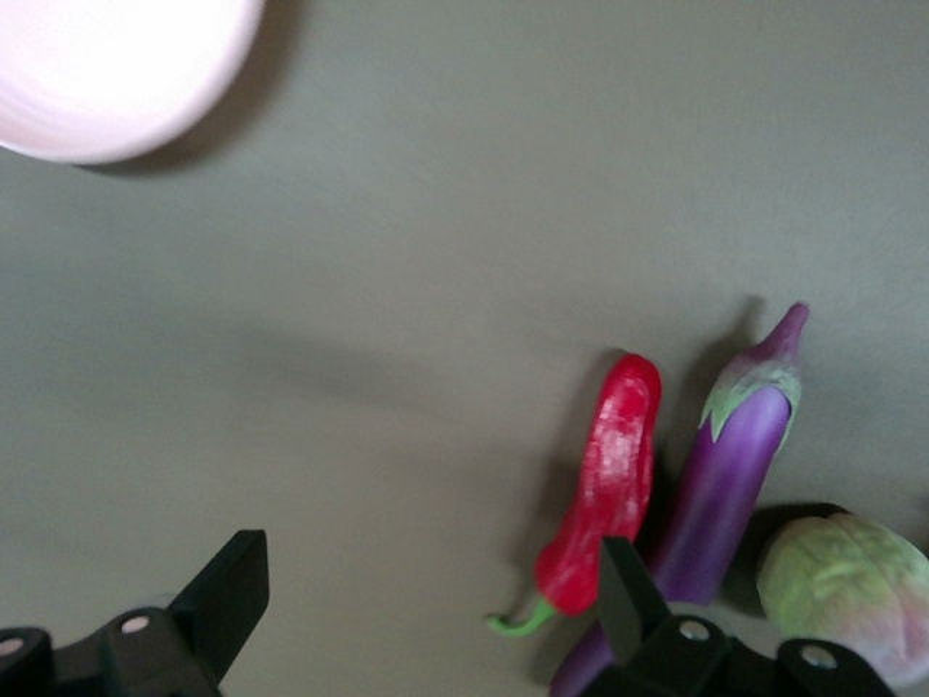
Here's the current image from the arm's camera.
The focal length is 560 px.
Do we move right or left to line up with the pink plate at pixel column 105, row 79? Left.
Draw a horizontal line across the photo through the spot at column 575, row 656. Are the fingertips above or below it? Above.
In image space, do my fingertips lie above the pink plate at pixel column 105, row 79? No.
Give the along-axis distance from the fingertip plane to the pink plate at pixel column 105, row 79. About 12.0 centimetres.
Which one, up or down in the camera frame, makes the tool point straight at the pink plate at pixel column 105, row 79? Up.
